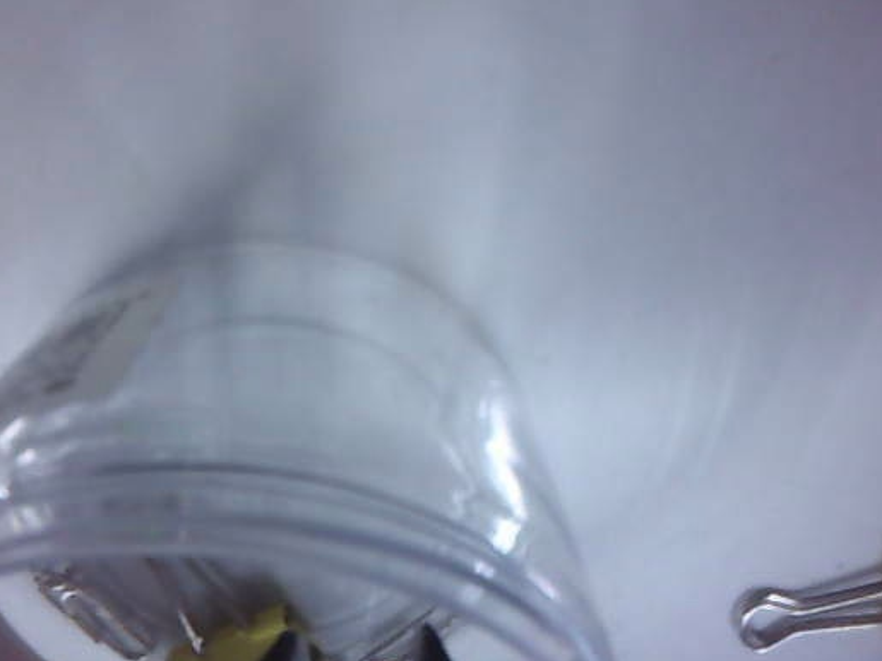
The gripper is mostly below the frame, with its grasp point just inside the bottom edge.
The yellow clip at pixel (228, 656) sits 0.067 meters from the gripper's fingertips.
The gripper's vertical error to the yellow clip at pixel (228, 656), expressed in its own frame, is 0.047 meters down.
